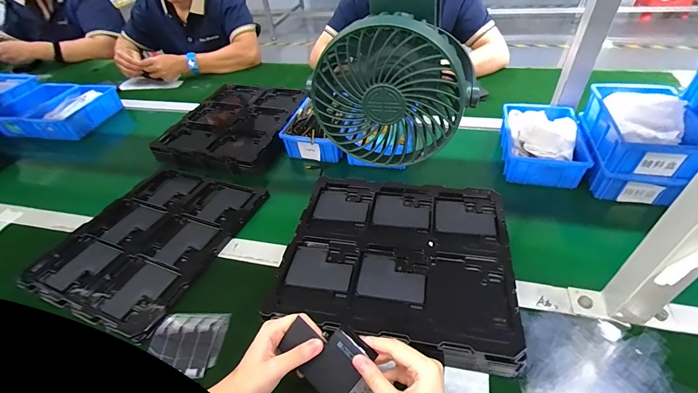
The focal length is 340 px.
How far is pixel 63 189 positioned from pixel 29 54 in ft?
1.771

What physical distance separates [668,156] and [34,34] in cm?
178.0

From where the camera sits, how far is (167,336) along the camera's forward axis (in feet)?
1.542

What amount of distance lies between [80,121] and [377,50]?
3.104 ft

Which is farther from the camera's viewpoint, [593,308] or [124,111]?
[124,111]

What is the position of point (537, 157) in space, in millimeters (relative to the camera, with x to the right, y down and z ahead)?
(344, -71, 607)

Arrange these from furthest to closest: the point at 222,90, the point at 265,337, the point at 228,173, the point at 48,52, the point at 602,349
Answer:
the point at 48,52, the point at 222,90, the point at 228,173, the point at 602,349, the point at 265,337

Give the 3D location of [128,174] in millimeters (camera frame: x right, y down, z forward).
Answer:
(-630, -62, 971)

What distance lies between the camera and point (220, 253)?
0.572m

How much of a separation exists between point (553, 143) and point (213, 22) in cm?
107.5

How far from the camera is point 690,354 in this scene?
401 millimetres

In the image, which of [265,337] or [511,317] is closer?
[265,337]

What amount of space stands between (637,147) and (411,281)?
0.416 m

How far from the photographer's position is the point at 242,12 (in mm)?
1112

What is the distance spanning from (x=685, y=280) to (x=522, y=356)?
18.4 centimetres

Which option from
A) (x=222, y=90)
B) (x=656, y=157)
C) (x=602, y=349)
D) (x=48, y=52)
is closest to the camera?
(x=602, y=349)

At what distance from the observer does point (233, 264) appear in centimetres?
55.9

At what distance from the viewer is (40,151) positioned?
2.866 ft

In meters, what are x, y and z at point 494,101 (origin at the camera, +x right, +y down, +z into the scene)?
(0.380, -0.246, 0.867)

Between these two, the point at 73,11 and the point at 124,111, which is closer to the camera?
the point at 124,111

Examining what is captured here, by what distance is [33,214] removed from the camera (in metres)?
0.708

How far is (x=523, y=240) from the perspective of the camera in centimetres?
90.9

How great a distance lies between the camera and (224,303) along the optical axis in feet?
1.696
